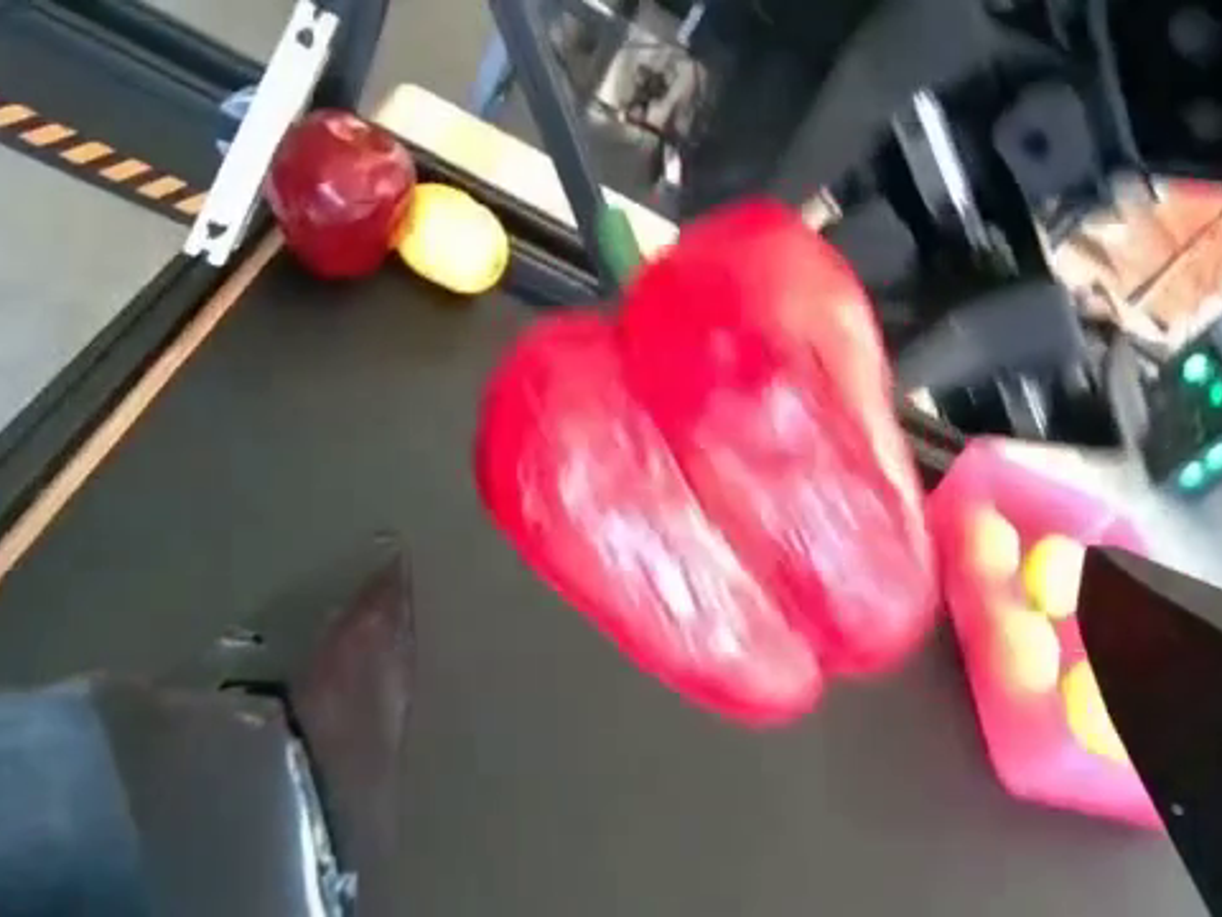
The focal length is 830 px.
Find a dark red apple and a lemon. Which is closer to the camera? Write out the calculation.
Dark red apple: pixel (344, 166), depth ≈ 42.6 cm
Lemon: pixel (451, 238), depth ≈ 49.3 cm
Depths: 42.6 < 49.3
Closer: dark red apple
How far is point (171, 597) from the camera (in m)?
0.32
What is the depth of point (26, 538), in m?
0.31
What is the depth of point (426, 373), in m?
0.47
